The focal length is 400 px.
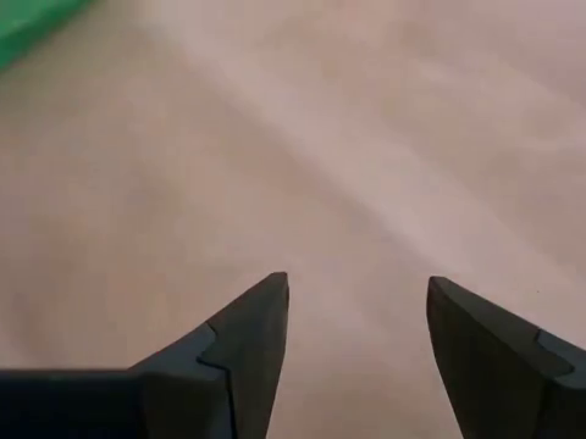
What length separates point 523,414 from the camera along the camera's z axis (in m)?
0.061

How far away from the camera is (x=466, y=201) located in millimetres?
225

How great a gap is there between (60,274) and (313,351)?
162mm

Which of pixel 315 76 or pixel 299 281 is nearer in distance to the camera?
pixel 299 281

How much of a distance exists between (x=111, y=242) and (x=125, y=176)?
4.6cm

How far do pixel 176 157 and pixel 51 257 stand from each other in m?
0.098

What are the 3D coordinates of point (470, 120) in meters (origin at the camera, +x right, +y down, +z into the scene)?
(0.113, -0.063, 0.244)

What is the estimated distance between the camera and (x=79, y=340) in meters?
0.234

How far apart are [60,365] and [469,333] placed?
0.762ft

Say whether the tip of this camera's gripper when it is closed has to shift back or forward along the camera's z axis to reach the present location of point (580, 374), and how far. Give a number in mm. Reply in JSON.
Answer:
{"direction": "back", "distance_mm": 53}

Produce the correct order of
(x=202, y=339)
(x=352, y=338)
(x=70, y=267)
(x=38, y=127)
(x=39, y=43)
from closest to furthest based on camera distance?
(x=202, y=339), (x=352, y=338), (x=70, y=267), (x=38, y=127), (x=39, y=43)

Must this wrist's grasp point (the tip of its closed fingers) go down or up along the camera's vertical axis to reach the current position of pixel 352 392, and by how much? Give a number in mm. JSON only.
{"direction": "down", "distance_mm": 69}

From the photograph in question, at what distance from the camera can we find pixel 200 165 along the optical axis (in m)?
0.264

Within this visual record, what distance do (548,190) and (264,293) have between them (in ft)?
0.669

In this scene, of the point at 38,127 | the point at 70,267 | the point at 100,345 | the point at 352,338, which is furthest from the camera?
the point at 38,127

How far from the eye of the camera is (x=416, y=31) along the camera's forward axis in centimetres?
27.7

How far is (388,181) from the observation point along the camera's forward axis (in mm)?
238

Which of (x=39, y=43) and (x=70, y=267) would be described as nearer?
(x=70, y=267)

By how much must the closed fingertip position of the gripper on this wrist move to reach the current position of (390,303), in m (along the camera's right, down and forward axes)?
(0.033, 0.026, 0.104)

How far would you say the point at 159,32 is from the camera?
1.034 ft

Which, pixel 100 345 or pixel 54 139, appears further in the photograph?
pixel 54 139

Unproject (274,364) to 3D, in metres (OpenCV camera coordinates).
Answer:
(-0.004, 0.032, 0.087)

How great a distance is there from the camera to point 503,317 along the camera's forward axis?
0.247 feet

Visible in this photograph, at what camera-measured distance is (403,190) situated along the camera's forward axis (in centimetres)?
23.4

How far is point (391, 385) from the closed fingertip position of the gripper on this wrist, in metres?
0.114

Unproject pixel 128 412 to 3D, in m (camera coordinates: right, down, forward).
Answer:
(-0.015, 0.018, 0.037)

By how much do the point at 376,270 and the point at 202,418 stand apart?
179mm
